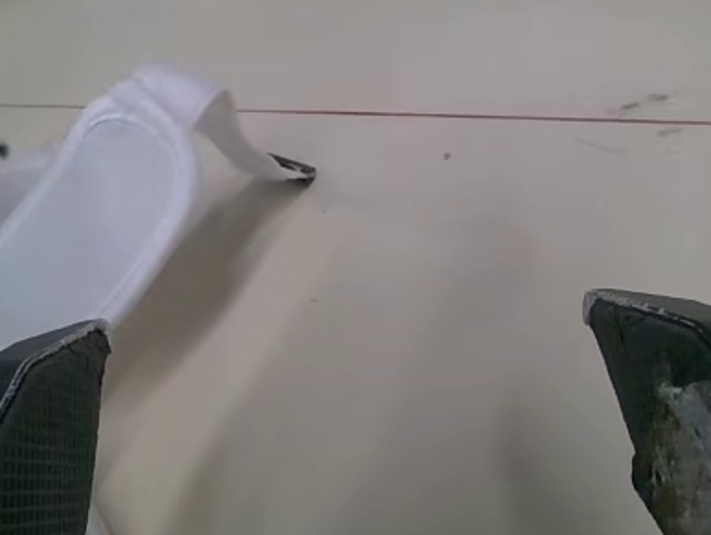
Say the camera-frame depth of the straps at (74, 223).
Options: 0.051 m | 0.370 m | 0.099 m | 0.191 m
0.191 m
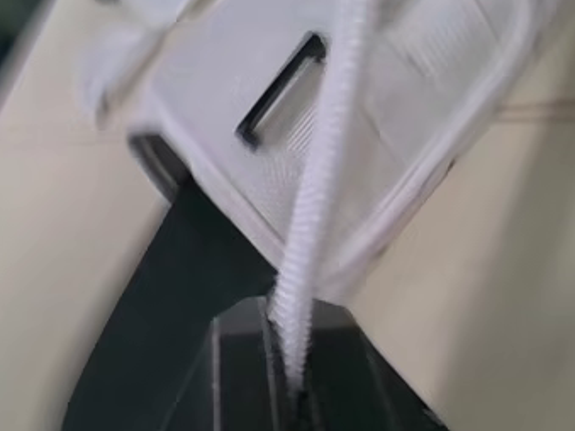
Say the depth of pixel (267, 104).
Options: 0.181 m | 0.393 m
0.181 m
